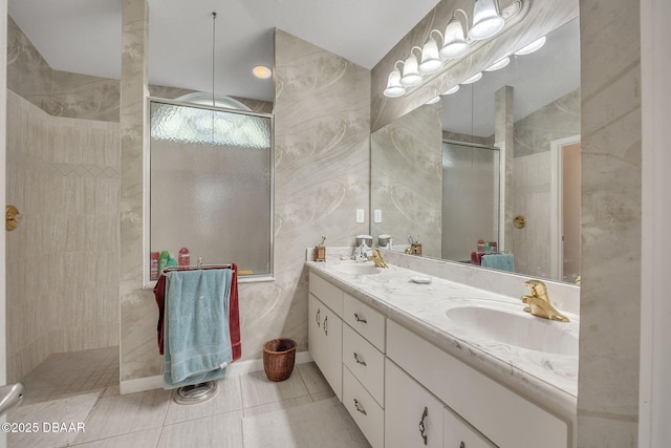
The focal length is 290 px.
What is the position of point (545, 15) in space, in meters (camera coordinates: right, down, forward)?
(0.86, -0.85, 1.18)

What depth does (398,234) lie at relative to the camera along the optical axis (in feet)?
7.34

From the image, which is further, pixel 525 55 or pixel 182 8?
pixel 182 8

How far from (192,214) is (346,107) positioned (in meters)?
1.52

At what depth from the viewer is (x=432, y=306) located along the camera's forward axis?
1129mm

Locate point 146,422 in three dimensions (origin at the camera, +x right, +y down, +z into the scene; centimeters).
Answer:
(-108, 113, 165)

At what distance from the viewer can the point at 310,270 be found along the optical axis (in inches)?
88.8

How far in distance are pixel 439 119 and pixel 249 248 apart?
1.63 meters

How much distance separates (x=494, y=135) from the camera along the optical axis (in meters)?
1.42

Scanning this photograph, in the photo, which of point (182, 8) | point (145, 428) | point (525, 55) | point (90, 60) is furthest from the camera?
point (90, 60)

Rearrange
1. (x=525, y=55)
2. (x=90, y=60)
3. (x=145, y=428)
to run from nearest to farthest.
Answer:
(x=525, y=55) → (x=145, y=428) → (x=90, y=60)

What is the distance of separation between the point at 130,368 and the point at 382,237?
2.01 metres

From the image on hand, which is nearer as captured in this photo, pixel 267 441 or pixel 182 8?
pixel 267 441

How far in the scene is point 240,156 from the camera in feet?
7.25

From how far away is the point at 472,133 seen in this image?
5.12 ft

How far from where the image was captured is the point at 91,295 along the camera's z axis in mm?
2512

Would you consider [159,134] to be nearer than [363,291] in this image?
No

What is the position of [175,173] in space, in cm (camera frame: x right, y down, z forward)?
(-114, -36, 205)

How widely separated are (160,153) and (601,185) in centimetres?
231

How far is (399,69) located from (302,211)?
129 cm

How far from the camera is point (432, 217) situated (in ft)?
6.22

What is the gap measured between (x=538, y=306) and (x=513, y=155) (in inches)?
26.8

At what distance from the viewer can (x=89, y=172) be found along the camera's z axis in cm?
247
